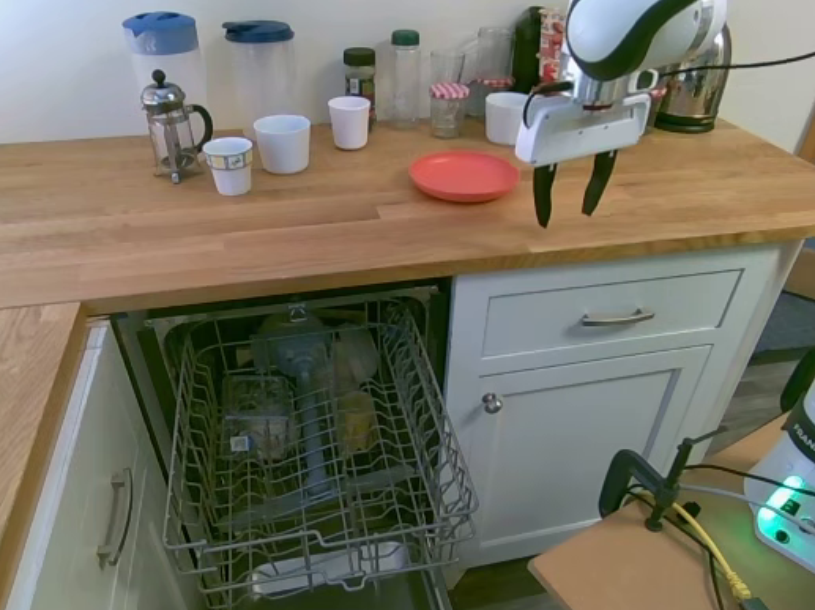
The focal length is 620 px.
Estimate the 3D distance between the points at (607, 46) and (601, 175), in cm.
27.6
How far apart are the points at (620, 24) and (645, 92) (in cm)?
23.4
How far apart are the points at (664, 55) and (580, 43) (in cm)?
9.0
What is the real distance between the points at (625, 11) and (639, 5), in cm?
1.3
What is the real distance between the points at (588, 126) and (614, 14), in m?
0.211
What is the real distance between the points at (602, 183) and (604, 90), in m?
0.157
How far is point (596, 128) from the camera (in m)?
0.800
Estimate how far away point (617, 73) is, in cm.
62.5
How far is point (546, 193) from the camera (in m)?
0.830
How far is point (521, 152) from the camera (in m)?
0.783
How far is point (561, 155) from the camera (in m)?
0.797
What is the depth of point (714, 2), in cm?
62.8
